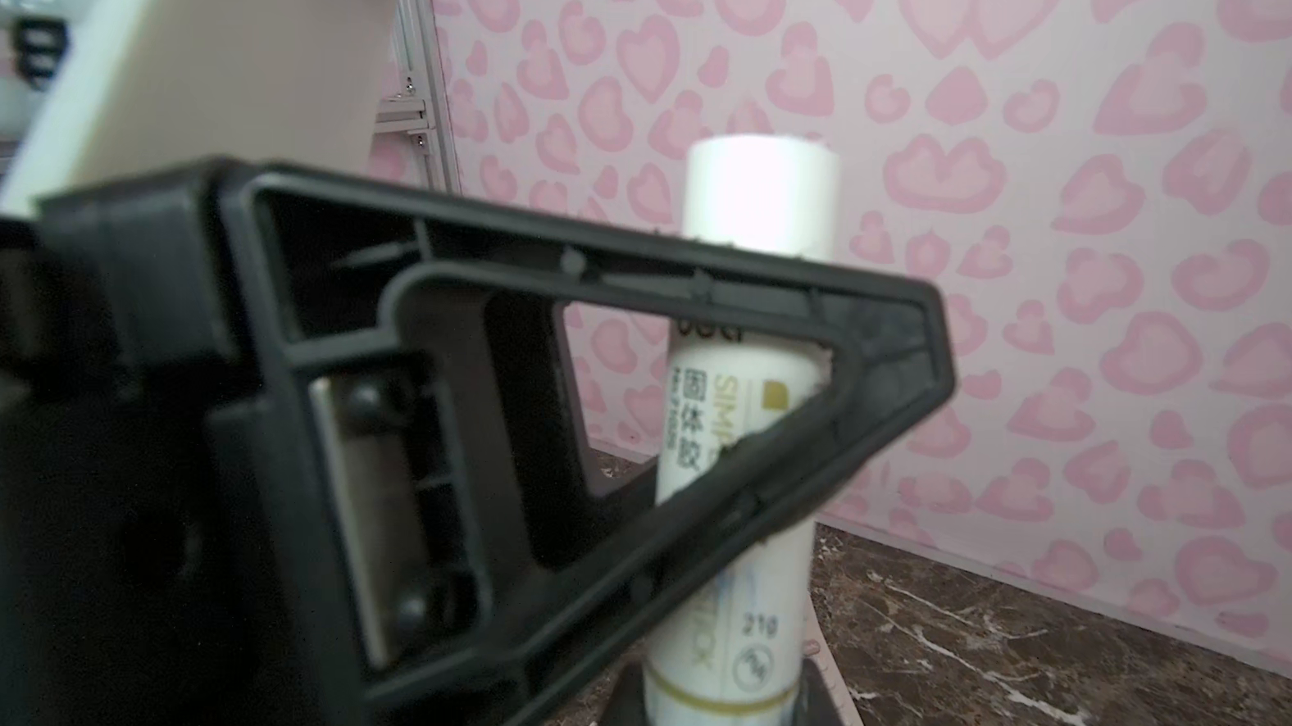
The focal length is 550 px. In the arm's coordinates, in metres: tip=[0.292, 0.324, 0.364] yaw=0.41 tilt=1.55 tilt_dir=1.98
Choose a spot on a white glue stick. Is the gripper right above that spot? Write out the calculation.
White glue stick: pixel (723, 665)
Where the gripper would land: (704, 649)
Error right in the image ≈ 0.003 m
Error up in the image ≈ -0.013 m
Image right, in the arm's axes = (cos(yaw), sin(yaw)) = (cos(0.41), sin(0.41)) = (0.917, 0.399)
Image up, in the arm's axes = (-sin(yaw), cos(yaw)) = (-0.399, 0.917)
Move = error right * image right + error up * image up = 0.003 * (0.917, 0.399) + (-0.013) * (-0.399, 0.917) = (0.008, -0.011) m
Goal = tip + move = (0.292, 0.324) + (0.008, -0.011) = (0.300, 0.313) m
Distance to move = sqrt(0.008^2 + (-0.011)^2) = 0.014 m
Lined up (within 0.02 m)? 0.014 < 0.02, so yes
